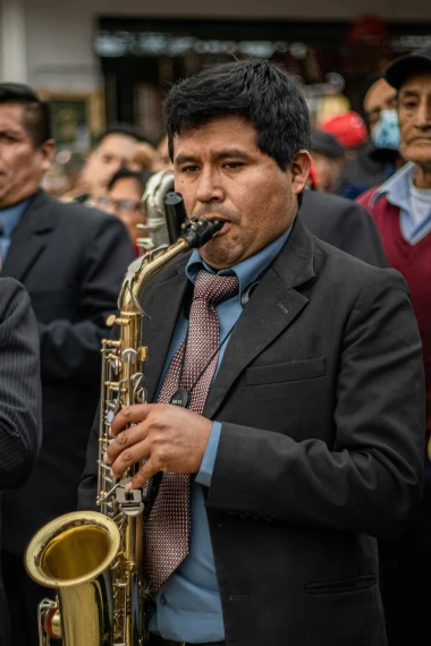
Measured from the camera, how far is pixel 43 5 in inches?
480

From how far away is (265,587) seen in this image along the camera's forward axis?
2.62 meters

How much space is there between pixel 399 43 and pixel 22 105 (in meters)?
9.49

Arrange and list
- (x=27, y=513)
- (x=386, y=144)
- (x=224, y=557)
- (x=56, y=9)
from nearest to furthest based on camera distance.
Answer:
(x=224, y=557) → (x=27, y=513) → (x=386, y=144) → (x=56, y=9)

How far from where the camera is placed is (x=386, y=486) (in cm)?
262

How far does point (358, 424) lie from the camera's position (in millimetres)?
2635

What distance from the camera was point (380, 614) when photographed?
279cm

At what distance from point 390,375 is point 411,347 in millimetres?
94

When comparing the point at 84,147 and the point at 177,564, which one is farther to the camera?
the point at 84,147

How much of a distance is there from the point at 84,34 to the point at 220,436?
1038 centimetres

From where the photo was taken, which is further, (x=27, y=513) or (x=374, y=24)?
(x=374, y=24)

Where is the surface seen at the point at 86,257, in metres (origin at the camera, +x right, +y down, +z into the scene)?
(-0.50, -0.25, 4.68)

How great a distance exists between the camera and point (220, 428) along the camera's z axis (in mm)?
2621

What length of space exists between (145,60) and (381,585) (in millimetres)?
9676

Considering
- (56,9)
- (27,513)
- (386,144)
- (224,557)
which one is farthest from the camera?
(56,9)

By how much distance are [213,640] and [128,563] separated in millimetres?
280

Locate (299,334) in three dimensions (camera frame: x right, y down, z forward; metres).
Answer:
(0.19, 0.03, 2.74)

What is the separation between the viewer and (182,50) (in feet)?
43.0

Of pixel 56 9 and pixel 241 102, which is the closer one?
pixel 241 102

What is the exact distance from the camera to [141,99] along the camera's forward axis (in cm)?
1328

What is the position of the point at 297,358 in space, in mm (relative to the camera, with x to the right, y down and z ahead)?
(186, 81, 2717)

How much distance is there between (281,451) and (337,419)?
163 mm

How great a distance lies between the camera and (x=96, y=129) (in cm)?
1243
